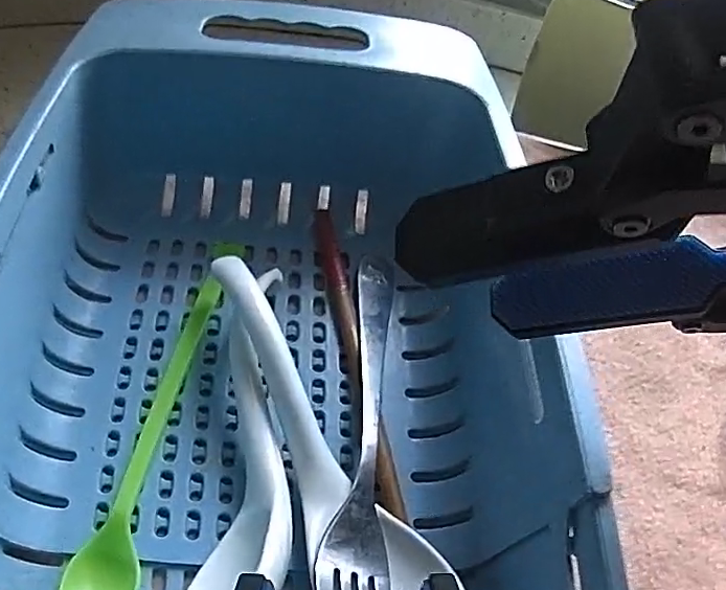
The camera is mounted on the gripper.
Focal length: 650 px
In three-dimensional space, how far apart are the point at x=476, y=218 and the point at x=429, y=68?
Approximately 17.1cm

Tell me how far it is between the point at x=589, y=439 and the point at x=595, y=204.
Approximately 7.7cm

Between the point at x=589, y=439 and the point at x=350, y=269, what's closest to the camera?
The point at x=589, y=439

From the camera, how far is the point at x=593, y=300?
Approximately 13.9cm

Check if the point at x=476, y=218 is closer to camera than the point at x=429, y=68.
Yes

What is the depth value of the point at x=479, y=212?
Approximately 11.7cm

